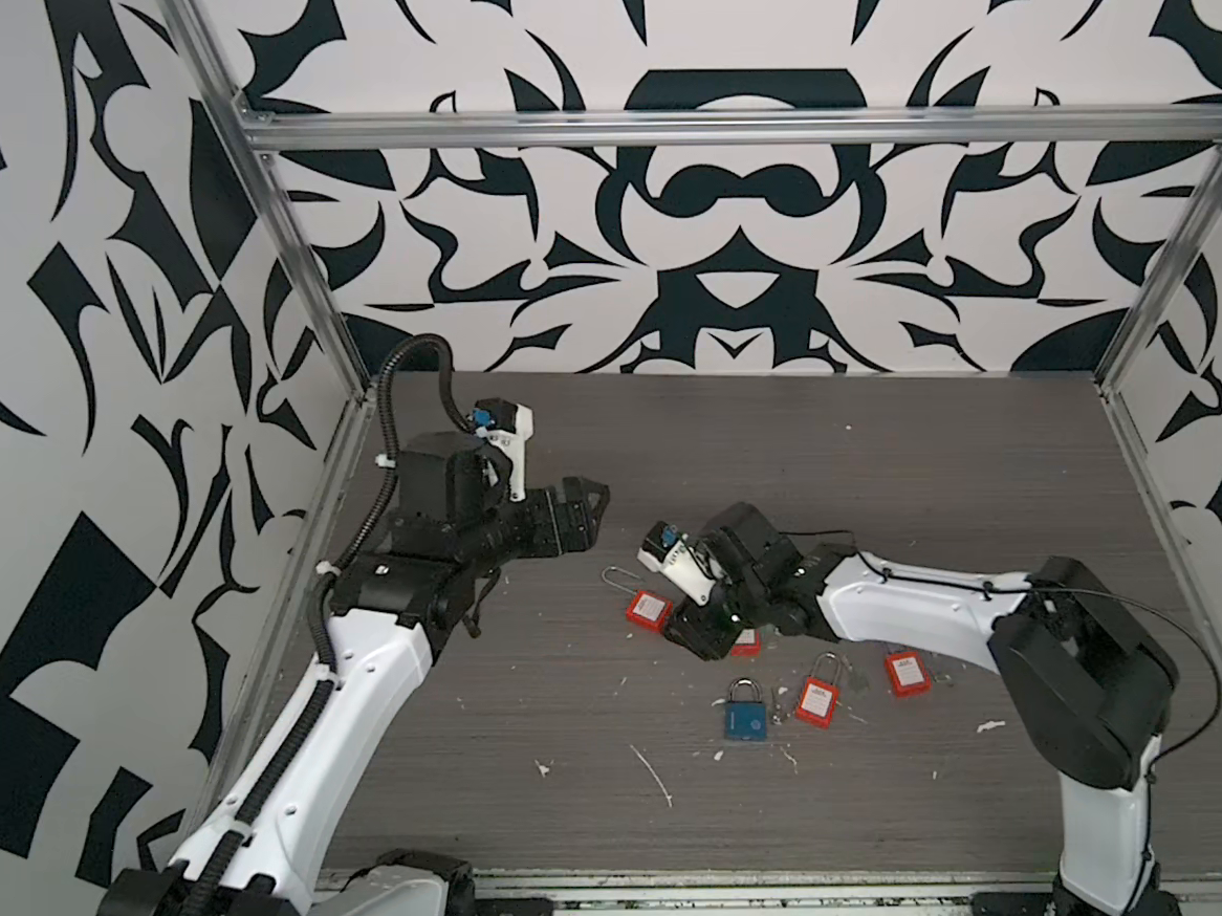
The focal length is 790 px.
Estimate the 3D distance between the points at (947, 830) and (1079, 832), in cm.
23.3
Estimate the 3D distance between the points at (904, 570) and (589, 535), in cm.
27.8
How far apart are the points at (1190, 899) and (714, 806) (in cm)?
48.0
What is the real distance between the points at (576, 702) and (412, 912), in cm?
32.3
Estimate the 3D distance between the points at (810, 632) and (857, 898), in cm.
29.7
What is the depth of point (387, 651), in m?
0.513
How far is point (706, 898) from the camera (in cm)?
78.4
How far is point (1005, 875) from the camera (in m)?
0.804
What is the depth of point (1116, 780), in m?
0.504
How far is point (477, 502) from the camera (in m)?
0.628
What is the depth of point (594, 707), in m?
0.904
